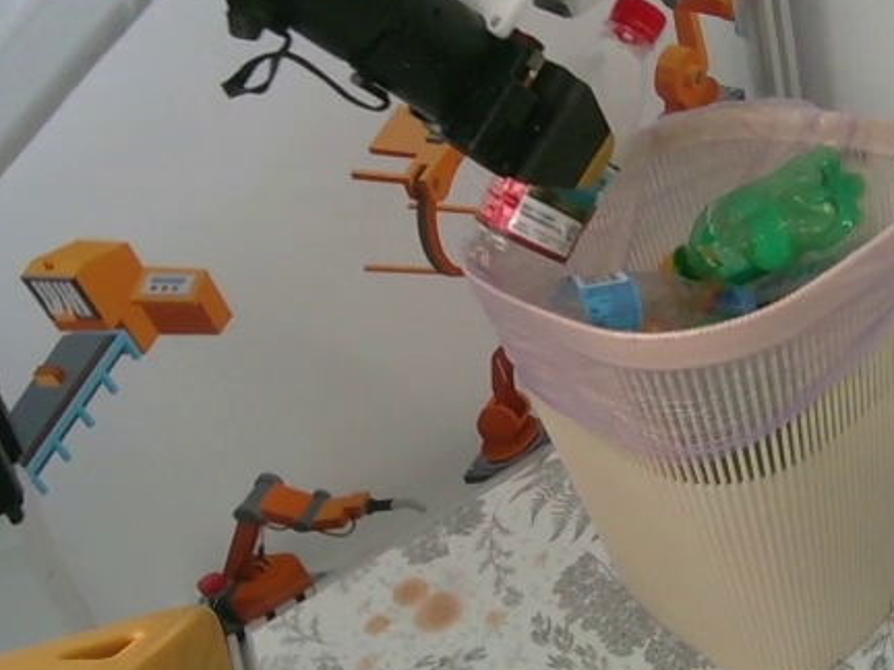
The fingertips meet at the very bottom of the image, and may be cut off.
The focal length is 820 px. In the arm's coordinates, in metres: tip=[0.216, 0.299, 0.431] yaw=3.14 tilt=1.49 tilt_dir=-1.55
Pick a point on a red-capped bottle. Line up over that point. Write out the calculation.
Red-capped bottle: pixel (530, 220)
Spot straight below the gripper: below the picture
Gap right in the picture ~ -0.045 m
Gap up in the picture ~ 0.375 m
Picture right, in the arm's axes = (cos(yaw), sin(yaw)) = (cos(3.14), sin(3.14)) = (-1.000, 0.002)
Picture up, in the arm's axes = (-sin(yaw), cos(yaw)) = (-0.002, -1.000)
Move = gap right * picture right + gap up * picture up = -0.045 * (-1.000, 0.002) + 0.375 * (-0.002, -1.000) = (0.044, -0.375) m
New position = tip + move = (0.216, 0.299) + (0.044, -0.375) = (0.260, -0.076) m
Distance to move = sqrt(0.044**2 + (-0.375)**2) = 0.378 m
Lined up before the move (within 0.02 m)? 0.378 >= 0.02, so no
